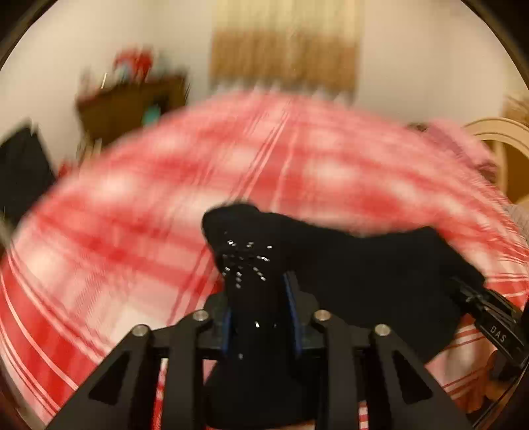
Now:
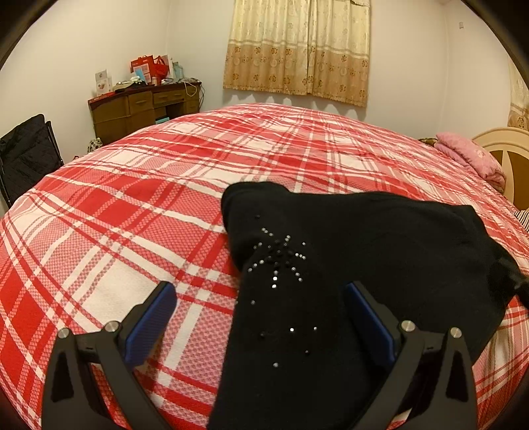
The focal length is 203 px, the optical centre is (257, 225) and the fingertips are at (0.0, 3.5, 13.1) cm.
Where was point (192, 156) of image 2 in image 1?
[178, 176]
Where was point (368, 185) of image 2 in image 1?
[346, 196]
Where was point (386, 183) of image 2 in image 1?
[365, 191]
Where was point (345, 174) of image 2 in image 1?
[324, 183]
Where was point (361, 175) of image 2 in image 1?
[341, 184]
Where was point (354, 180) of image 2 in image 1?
[333, 191]
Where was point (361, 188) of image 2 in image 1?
[337, 201]
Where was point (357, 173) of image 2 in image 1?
[336, 181]
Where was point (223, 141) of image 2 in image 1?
[207, 154]
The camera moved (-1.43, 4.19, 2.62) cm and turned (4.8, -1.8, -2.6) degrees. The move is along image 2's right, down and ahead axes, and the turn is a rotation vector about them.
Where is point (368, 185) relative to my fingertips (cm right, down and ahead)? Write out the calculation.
In image 1: (346, 196)
Lens distortion: too large to triangulate
Depth ≈ 24.3 cm
Right of the camera ≈ 15.2 cm
Down from the camera ≈ -5.4 cm
Offset = (right, down, depth) - fingertips = (15.2, -5.4, 24.3) - (0.0, 3.5, 13.1) = (15.2, -8.9, 11.2) cm
Is that point where the fingertips would close? no
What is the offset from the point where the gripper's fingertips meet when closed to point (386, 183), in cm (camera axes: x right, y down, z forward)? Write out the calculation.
In image 1: (365, 191)
Lens distortion: too large to triangulate
Depth ≈ 25.7 cm
Right of the camera ≈ 19.6 cm
Down from the camera ≈ -6.3 cm
Offset = (right, down, depth) - fingertips = (19.6, -6.3, 25.7) - (0.0, 3.5, 13.1) = (19.6, -9.8, 12.6) cm
Is that point where the fingertips would close? no
